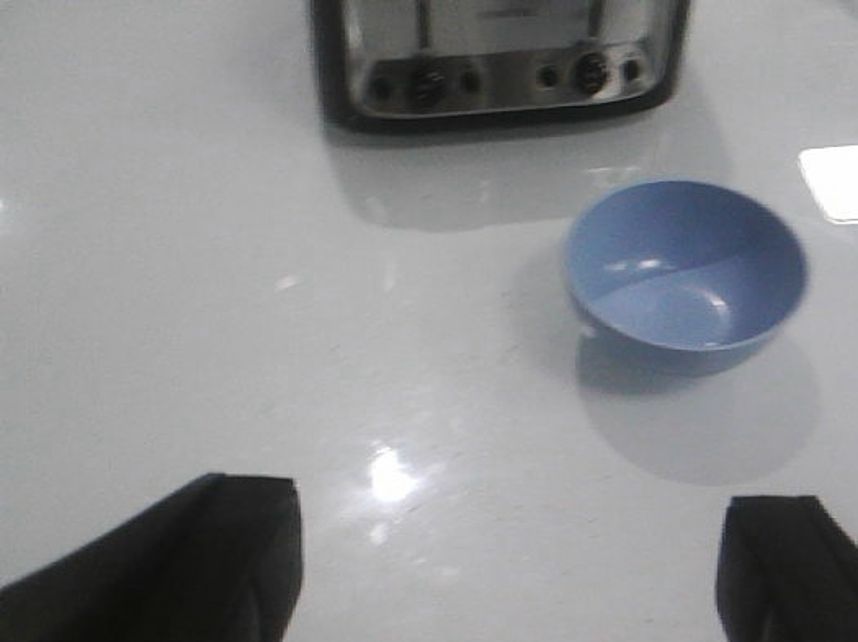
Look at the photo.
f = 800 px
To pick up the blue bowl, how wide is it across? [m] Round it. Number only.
0.13
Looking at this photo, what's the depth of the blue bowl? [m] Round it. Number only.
0.50
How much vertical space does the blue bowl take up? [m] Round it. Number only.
0.06
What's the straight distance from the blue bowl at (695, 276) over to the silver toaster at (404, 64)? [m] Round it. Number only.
0.24
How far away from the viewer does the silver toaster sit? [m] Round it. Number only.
0.55
